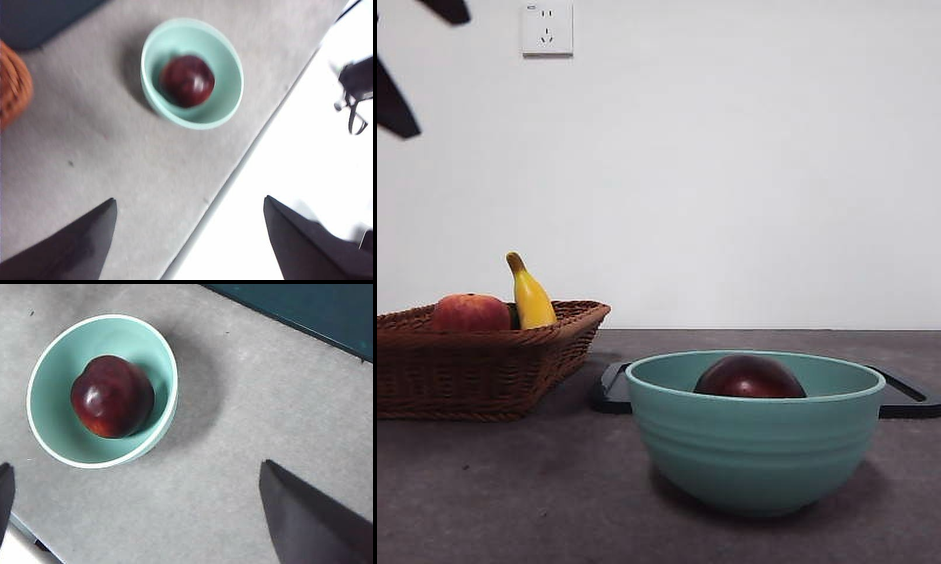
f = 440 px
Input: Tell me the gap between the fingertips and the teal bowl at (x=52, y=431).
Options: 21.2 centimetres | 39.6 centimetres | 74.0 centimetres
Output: 21.2 centimetres
